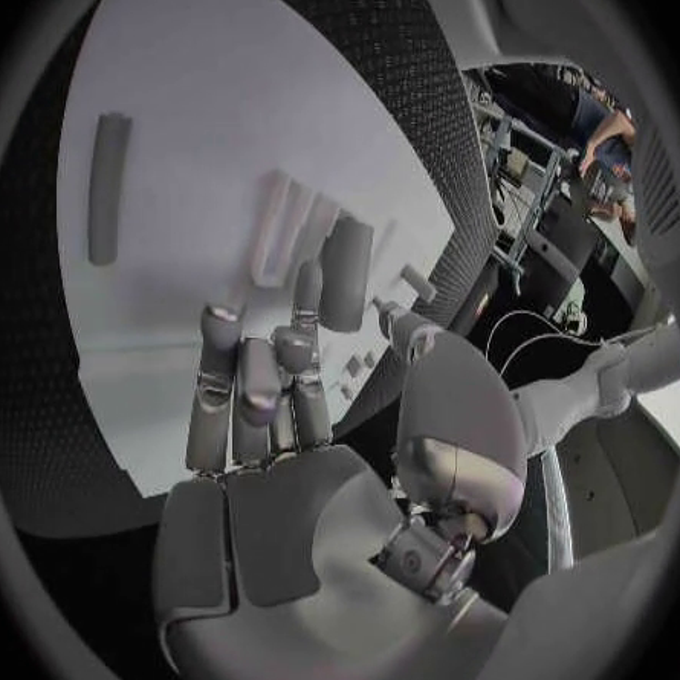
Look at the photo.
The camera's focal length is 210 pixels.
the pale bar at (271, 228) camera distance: 10 centimetres
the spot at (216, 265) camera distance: 10 centimetres
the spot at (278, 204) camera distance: 10 centimetres
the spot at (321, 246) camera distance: 14 centimetres
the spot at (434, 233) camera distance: 24 centimetres
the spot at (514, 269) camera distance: 93 centimetres
